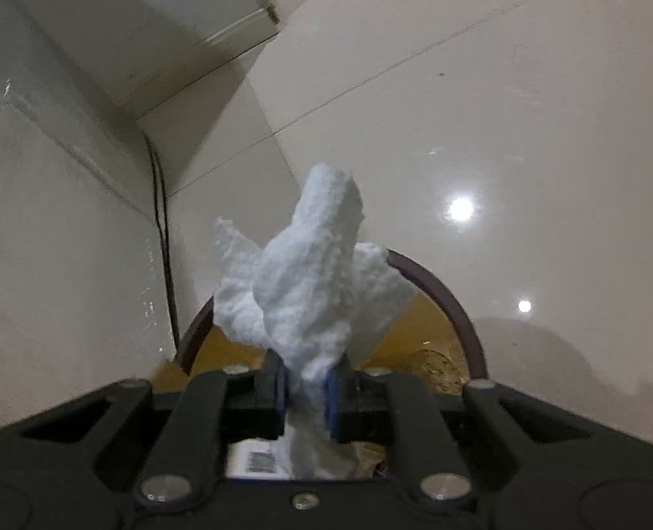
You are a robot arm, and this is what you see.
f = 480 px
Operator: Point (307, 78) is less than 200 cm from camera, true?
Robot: Yes.
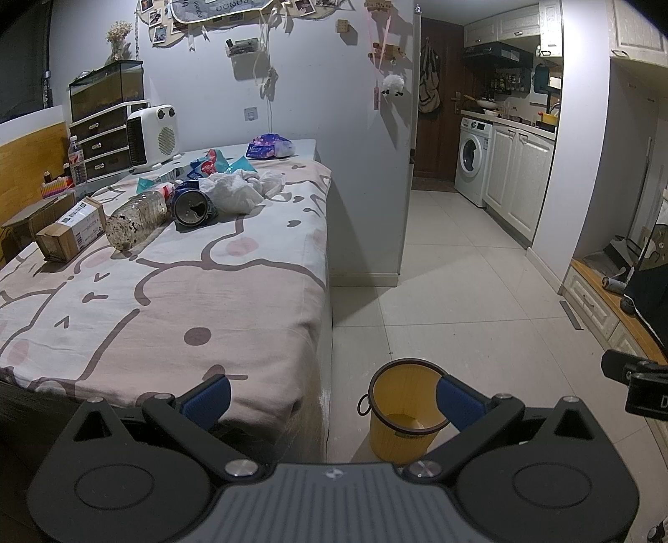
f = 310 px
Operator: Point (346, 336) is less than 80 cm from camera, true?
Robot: No.
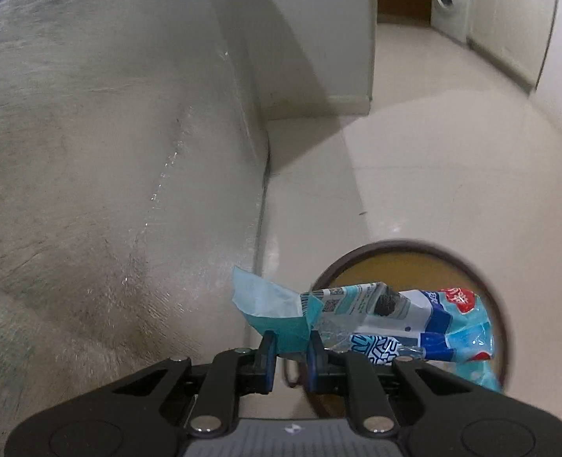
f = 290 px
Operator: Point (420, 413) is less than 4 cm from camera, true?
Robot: No.
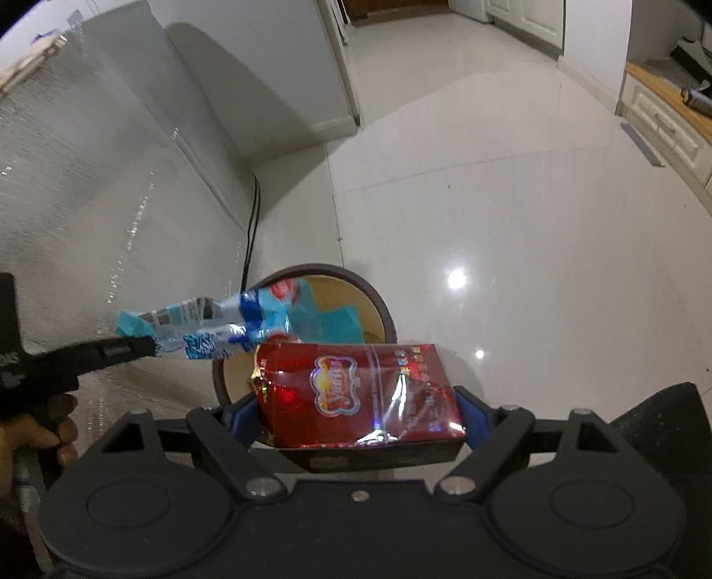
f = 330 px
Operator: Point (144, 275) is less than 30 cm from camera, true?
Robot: No.
